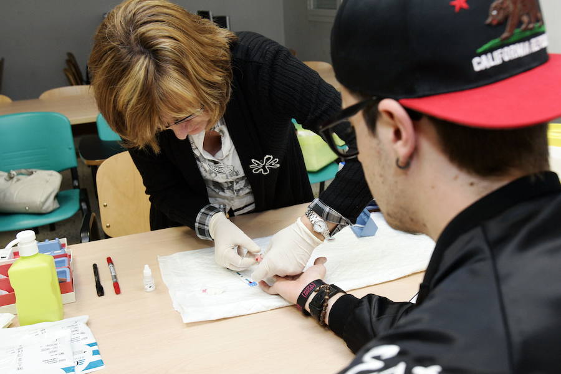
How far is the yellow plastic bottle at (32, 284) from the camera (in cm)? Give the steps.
Opposite edges: (24, 230), (42, 322)
True span parallel to the image plane ≈ 19.3 cm
Span in pixels = √((42 − 24)² + (322 − 230)²) = 94 px
Focal length ≈ 520 px
Distance from the camera = focal length × true span / span in pixels = 520 × 19.3 / 94 = 106.8 cm
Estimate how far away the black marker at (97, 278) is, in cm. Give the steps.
Opposite edges: (93, 263), (101, 296)
True span parallel to the image plane ≈ 8.0 cm
Span in pixels = √((101 − 93)² + (296 − 263)²) = 34 px
Distance from the camera = focal length × true span / span in pixels = 520 × 8.0 / 34 = 122.4 cm
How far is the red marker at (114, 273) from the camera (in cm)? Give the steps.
Opposite edges: (108, 256), (118, 294)
True span parallel to the image plane ≈ 9.6 cm
Span in pixels = √((118 − 108)² + (294 − 256)²) = 39 px
Distance from the camera = focal length × true span / span in pixels = 520 × 9.6 / 39 = 128.0 cm
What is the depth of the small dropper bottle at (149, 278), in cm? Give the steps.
Opposite edges: (146, 264), (150, 291)
True span parallel to the image plane ≈ 6.4 cm
Span in pixels = √((150 − 146)² + (291 − 264)²) = 27 px
Distance from the camera = focal length × true span / span in pixels = 520 × 6.4 / 27 = 123.3 cm
